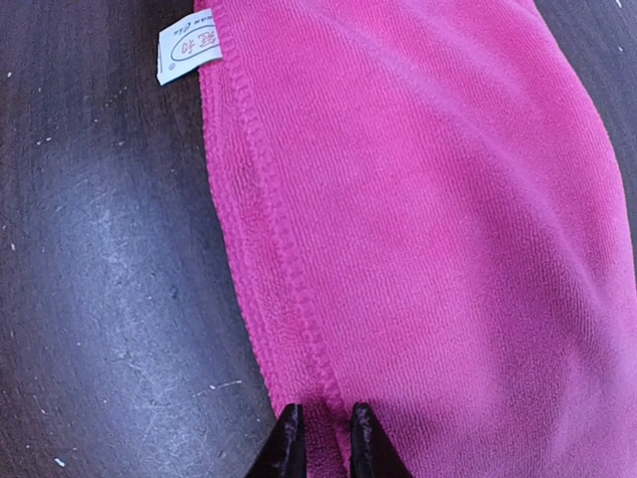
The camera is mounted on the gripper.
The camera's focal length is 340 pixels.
### Which is nearest the camera out of the surface at (360, 408) and the surface at (140, 27)?
surface at (360, 408)

### Estimate the camera's range to the surface at (57, 237). Use millimeters. Number only.
98

### Estimate the distance that separates the surface at (396, 79) and the surface at (360, 408). Use millimeters. Number only.
101

### How far apart are the surface at (169, 120) and the surface at (57, 237) in real space, point to point (millimeters)? Number only.
61

### Please report the distance between the lens and the surface at (301, 334). Use millimeters. Number only.
95

